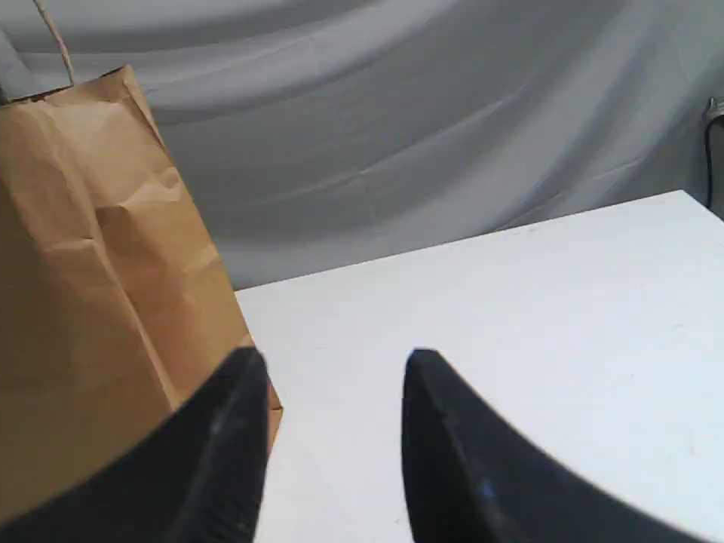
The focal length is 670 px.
The photo places pixel (478, 219) at a depth of 128 cm.
Comparing pixel (621, 66) and pixel (553, 263), the more distant object is pixel (621, 66).
Of pixel (99, 443) and pixel (693, 121), the one farther from the camera is pixel (693, 121).
The range from the camera to pixel (646, 279) is 57 cm.
The estimated depth of pixel (222, 477) from the camera is 8 cm.
